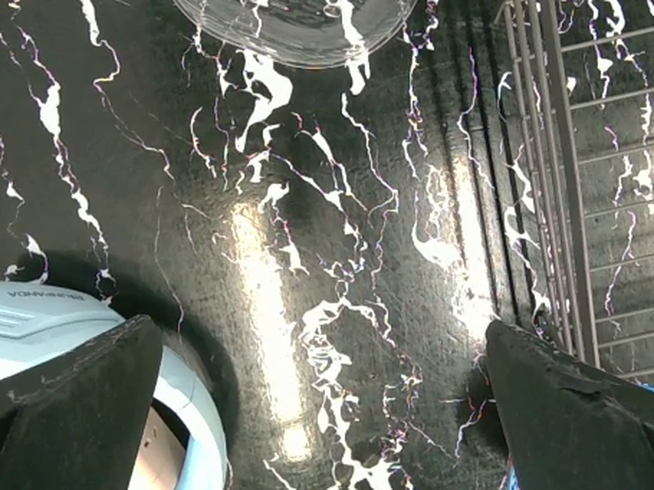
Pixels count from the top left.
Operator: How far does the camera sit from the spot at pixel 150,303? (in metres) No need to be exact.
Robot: 0.34 metres or so.
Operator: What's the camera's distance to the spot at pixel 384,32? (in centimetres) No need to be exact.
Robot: It's 31 centimetres away.
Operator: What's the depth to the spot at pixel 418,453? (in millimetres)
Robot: Its depth is about 352 millimetres.
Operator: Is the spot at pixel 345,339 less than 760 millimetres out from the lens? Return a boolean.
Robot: true
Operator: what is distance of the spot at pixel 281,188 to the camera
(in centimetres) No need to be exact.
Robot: The depth is 33 centimetres.
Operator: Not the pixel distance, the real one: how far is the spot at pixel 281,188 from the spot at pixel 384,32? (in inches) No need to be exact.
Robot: Around 4 inches.
